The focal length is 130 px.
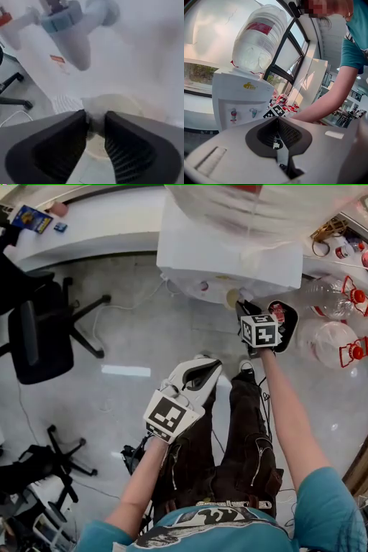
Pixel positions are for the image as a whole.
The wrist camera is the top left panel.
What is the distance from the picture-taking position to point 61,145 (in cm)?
8.1

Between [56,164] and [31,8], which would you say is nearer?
[56,164]

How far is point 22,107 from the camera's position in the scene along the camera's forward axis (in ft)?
3.059

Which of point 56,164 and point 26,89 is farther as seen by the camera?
point 26,89

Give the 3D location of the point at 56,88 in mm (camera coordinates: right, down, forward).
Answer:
(-78, -6, 283)

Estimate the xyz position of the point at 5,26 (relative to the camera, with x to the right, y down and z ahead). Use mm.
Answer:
(-99, -67, 117)

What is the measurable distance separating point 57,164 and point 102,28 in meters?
0.108

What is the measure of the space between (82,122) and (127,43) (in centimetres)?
7.8

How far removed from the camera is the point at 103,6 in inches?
3.29

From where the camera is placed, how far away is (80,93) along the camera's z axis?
240mm

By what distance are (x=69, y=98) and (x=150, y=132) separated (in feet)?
0.746

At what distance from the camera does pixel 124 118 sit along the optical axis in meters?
0.104

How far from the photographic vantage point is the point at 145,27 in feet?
0.282

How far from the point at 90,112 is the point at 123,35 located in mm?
73

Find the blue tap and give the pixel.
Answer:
(65, 27)

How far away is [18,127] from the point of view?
0.072 m

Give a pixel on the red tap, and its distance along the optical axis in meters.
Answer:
(2, 18), 0.111 meters

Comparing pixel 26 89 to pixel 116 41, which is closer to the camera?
pixel 116 41

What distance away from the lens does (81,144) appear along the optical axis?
11.5 cm
